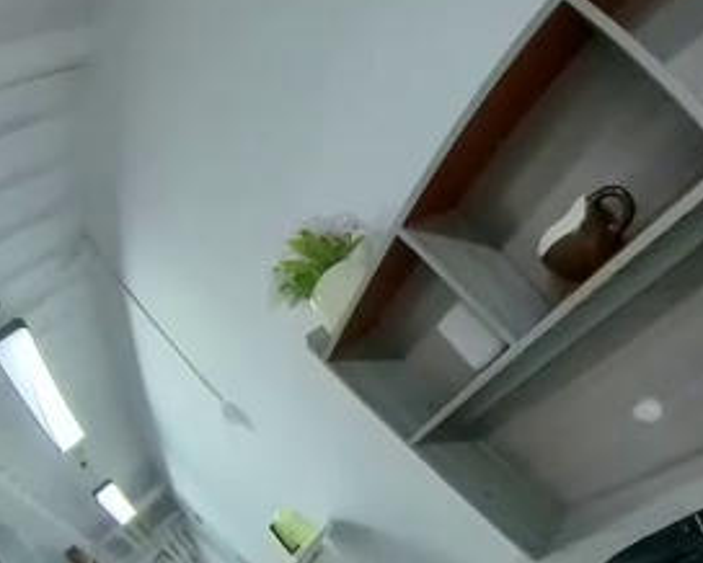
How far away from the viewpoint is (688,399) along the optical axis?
1.331ft

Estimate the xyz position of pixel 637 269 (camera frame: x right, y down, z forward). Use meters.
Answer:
(0.349, -0.038, 0.418)

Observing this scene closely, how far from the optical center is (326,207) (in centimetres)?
83.2

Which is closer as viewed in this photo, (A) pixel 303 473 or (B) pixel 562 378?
(B) pixel 562 378

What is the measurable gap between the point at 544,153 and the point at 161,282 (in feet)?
5.052

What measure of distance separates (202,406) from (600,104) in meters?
2.042

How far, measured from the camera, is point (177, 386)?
213.0cm

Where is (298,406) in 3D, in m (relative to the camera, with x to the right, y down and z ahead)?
(-0.185, 0.393, 1.271)

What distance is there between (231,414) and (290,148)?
4.129 feet

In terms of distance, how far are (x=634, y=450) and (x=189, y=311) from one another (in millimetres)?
1525

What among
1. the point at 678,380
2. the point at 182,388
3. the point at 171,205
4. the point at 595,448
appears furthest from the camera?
the point at 182,388

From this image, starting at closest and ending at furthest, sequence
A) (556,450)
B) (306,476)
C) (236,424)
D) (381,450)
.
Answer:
(556,450) < (381,450) < (306,476) < (236,424)

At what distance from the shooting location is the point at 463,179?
0.536m

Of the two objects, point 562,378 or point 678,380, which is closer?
point 678,380

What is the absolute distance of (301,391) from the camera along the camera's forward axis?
1.219 meters

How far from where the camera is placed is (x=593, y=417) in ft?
1.733

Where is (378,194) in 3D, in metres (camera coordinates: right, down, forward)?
(0.044, -0.153, 0.729)

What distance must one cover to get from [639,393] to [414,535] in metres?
1.024

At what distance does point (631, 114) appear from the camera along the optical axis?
39.6cm

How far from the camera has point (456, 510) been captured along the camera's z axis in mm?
933

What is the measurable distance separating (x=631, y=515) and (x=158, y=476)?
5.296 meters

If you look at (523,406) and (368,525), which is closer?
(523,406)

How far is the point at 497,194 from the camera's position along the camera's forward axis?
550mm
